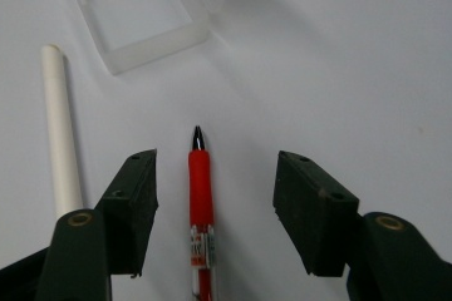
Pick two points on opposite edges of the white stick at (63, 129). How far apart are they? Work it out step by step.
Real size ≈ 1.2 cm
Endpoints: (50, 131), (72, 129)
Size in pixels = sqrt((72 - 50)^2 + (131 - 129)^2) = 22 px
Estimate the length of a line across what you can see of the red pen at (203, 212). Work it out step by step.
Real size ≈ 1.1 cm
Endpoints: (190, 213), (213, 212)
Size in pixels = sqrt((213 - 190)^2 + (213 - 212)^2) = 23 px
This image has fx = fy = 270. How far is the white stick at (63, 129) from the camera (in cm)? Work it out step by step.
Distance = focal length * real size / size in pixels = 270 * 1.2 / 22 = 14.7 cm
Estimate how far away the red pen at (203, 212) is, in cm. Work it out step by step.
Distance = focal length * real size / size in pixels = 270 * 1.1 / 23 = 12.9 cm
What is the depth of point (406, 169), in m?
0.148
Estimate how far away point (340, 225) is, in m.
0.070
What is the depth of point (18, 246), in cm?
13.9
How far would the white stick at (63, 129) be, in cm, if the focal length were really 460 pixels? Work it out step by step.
Distance = focal length * real size / size in pixels = 460 * 1.2 / 22 = 25.1 cm
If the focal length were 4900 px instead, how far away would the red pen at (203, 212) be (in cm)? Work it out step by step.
Distance = focal length * real size / size in pixels = 4900 * 1.1 / 23 = 234.3 cm
